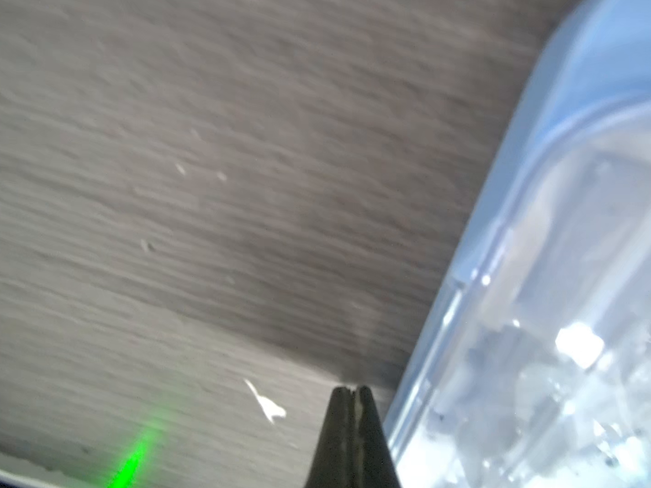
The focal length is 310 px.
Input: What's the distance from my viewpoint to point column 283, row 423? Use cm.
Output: 11.6 centimetres
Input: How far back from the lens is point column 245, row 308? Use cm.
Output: 9.6 centimetres
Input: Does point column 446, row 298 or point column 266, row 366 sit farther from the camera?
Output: Point column 266, row 366
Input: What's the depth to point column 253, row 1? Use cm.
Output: 6.1 centimetres
